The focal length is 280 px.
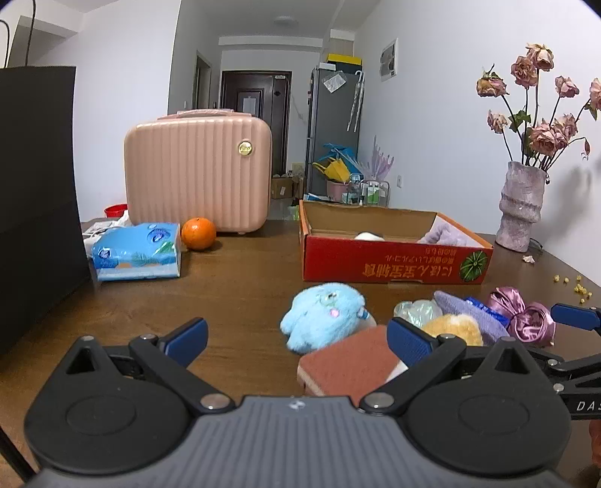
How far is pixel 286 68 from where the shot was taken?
13.089 feet

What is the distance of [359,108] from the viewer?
109.58 inches

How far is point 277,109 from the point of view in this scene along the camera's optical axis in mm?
4310

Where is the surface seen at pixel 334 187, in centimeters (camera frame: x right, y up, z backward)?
(35.9, 63.7, -277.5)

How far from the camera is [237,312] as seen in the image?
32.6cm

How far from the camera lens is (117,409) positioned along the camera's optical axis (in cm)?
4.7

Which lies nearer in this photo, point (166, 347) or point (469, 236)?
point (166, 347)

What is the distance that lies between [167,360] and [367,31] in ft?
11.47

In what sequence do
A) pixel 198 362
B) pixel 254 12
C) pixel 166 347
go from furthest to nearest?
pixel 254 12, pixel 198 362, pixel 166 347

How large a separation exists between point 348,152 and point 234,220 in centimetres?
236.1

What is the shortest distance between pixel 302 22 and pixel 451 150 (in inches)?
127.14

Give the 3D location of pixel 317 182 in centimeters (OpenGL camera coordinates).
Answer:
(21.4, 76.5, -307.8)

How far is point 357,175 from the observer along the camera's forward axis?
7.798 feet

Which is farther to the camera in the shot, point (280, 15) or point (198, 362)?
point (280, 15)

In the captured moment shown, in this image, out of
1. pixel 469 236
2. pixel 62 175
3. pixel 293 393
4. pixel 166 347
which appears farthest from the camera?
pixel 469 236

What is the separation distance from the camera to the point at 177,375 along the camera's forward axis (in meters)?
0.07

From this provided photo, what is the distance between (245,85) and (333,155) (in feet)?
8.38

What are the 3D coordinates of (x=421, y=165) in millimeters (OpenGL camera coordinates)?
(768, 535, -1578)

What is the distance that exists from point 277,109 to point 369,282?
4626 mm

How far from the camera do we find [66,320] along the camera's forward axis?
0.26 m

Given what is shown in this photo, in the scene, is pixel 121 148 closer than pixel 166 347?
No

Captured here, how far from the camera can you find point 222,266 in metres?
0.43

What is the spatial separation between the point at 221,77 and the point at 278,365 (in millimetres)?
4986
